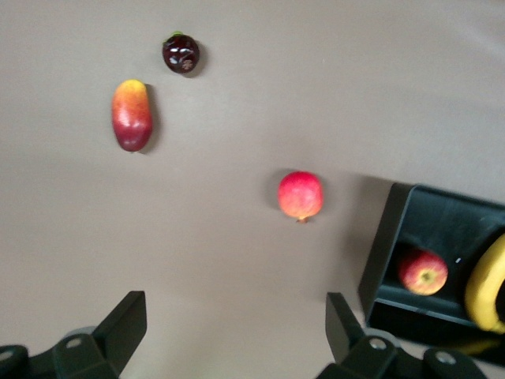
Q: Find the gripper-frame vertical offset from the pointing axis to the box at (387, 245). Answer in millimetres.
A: 45 down
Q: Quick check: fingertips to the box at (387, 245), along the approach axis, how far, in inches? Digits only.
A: 11.9
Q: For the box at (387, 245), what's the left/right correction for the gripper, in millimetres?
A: 213 right
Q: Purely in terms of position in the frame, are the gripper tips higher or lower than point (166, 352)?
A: higher
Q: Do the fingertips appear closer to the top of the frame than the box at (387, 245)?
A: no
